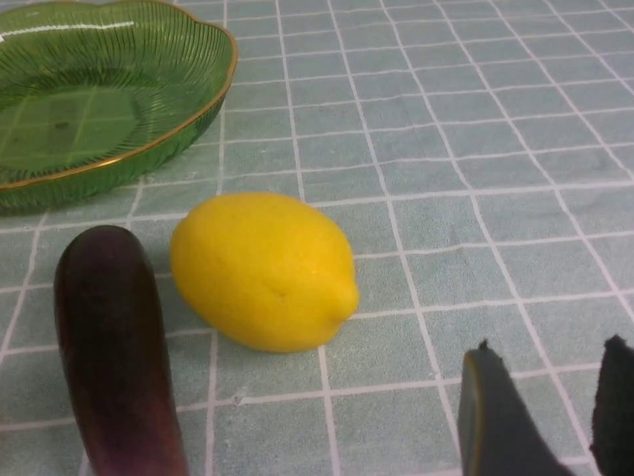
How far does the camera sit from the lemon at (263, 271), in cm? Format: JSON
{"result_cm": 23.2}

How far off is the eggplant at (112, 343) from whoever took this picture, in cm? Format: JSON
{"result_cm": 21.5}

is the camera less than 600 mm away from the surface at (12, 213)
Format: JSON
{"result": true}

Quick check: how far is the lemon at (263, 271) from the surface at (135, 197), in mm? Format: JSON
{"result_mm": 159}

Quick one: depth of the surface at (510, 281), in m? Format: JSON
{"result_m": 0.297}

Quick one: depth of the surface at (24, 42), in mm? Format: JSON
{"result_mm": 464}

